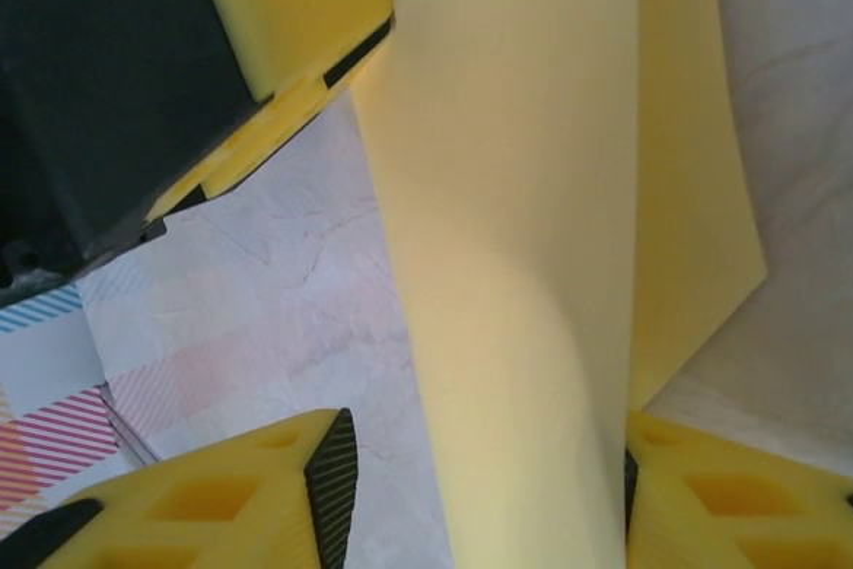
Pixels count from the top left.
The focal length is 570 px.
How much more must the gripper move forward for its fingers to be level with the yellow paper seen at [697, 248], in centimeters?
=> 1.6 cm.
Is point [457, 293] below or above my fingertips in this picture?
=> Above.
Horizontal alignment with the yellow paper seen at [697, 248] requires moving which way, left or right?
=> Right.
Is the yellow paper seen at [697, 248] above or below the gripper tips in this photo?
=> Above.
